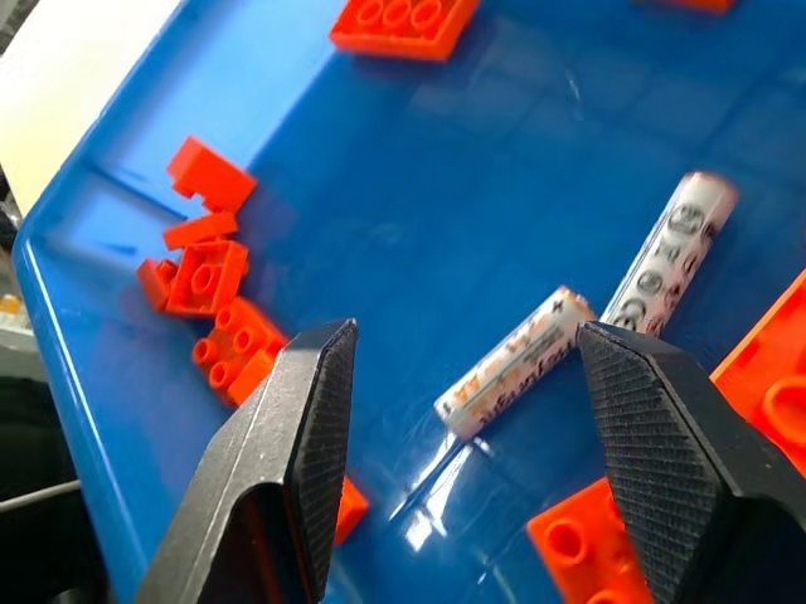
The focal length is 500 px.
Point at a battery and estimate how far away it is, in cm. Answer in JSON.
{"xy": [544, 339], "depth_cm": 12.7}
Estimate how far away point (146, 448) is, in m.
0.14
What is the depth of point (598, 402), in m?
0.10
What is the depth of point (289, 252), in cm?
19.8
